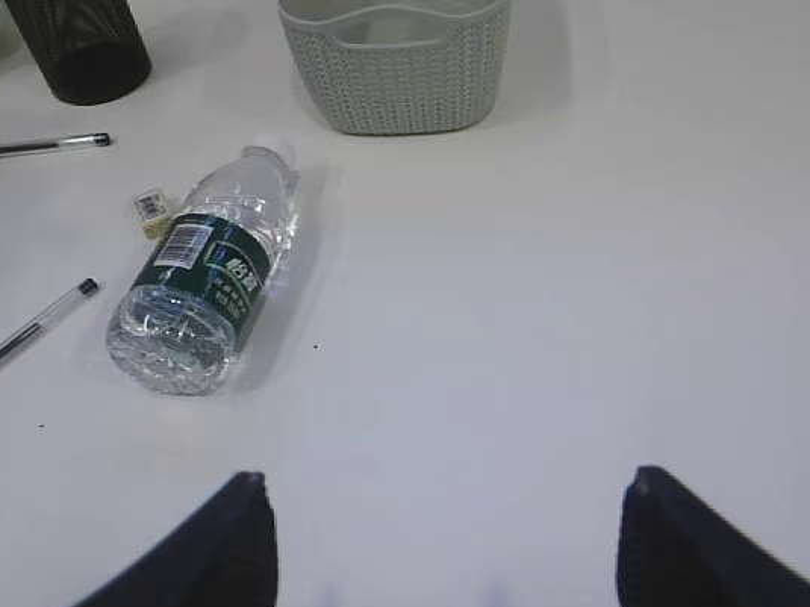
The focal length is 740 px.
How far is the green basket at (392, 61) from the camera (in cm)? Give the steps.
Real span ≈ 13.8 cm
Opposite edges: (295, 68), (501, 68)
Apparent span = 501 - 295 = 206 px
Distance from the camera = focal length · real span / apparent span = 740 · 13.8 / 206 = 49.6 cm
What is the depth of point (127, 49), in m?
0.576
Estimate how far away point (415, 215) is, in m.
0.481
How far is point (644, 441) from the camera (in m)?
0.368
